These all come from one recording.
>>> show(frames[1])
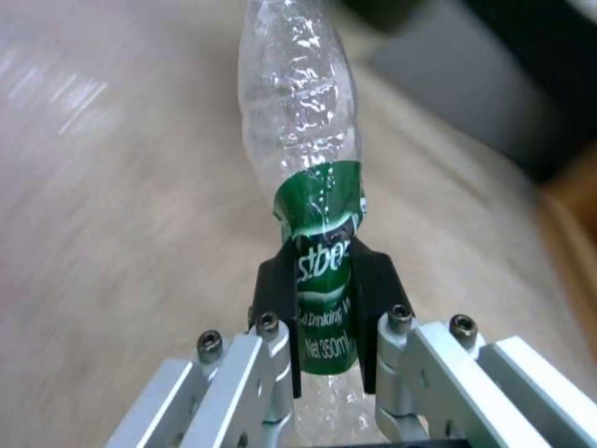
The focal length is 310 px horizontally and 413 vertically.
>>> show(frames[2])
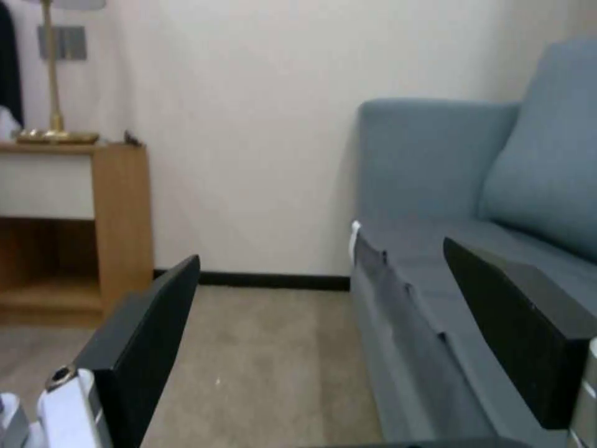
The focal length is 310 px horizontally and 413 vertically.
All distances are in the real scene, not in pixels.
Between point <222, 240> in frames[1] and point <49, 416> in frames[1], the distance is 18.4 centimetres.
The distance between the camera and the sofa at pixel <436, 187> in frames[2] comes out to 102.2 centimetres.
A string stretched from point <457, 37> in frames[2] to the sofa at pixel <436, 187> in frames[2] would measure 46.0 centimetres.
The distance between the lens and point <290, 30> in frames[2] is 113.2 centimetres.
